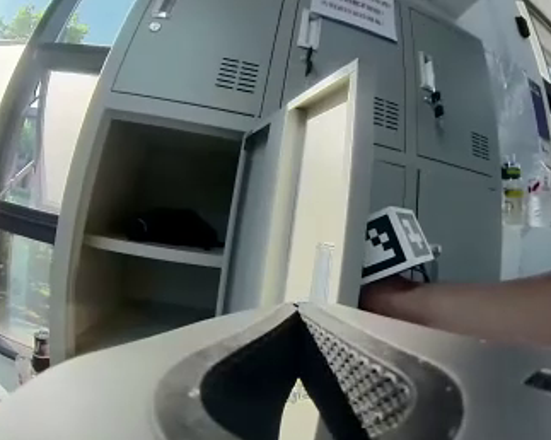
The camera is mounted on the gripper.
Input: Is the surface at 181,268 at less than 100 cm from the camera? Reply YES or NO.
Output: YES.
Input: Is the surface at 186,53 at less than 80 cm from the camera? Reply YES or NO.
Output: YES.
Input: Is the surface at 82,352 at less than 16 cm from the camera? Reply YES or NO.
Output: NO.
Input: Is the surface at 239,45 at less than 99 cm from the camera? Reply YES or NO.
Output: YES.
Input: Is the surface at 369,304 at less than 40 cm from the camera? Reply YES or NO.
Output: YES.
